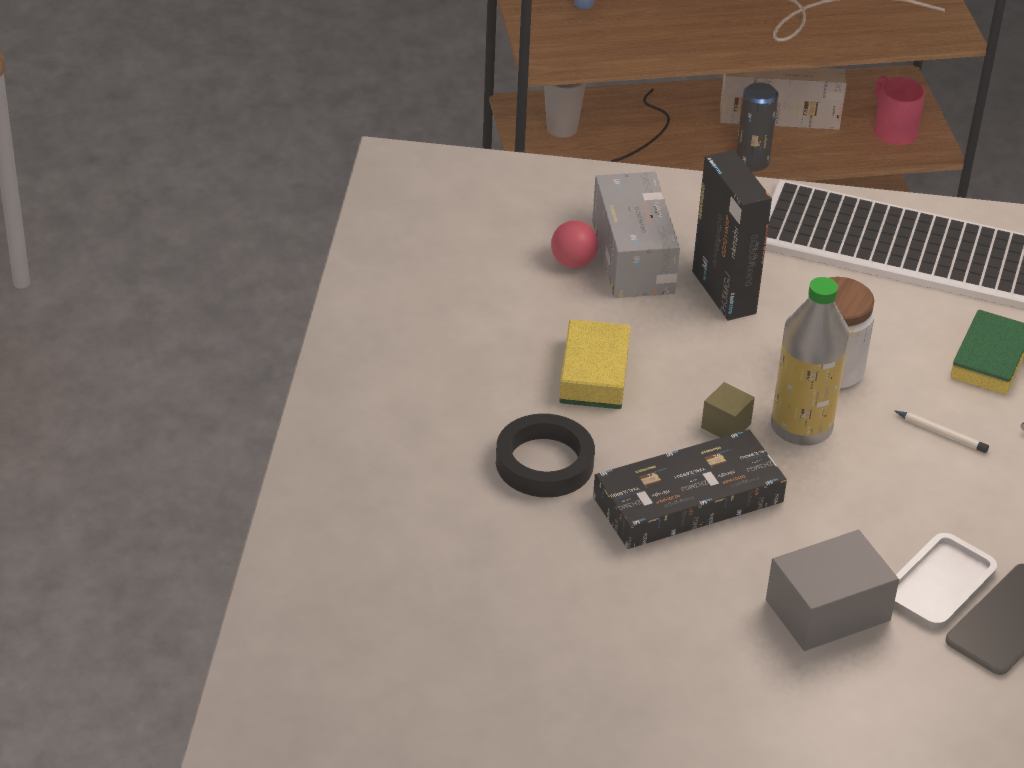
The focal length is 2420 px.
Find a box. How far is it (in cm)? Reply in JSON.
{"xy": [731, 234], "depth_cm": 276.3}
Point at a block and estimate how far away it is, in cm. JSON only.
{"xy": [727, 411], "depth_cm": 265.6}
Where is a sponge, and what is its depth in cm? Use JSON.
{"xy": [990, 352], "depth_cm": 276.6}
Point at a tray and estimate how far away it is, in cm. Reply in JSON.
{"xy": [942, 580], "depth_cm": 252.9}
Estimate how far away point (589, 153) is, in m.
3.734
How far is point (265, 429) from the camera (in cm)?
387.5
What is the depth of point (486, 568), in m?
2.523
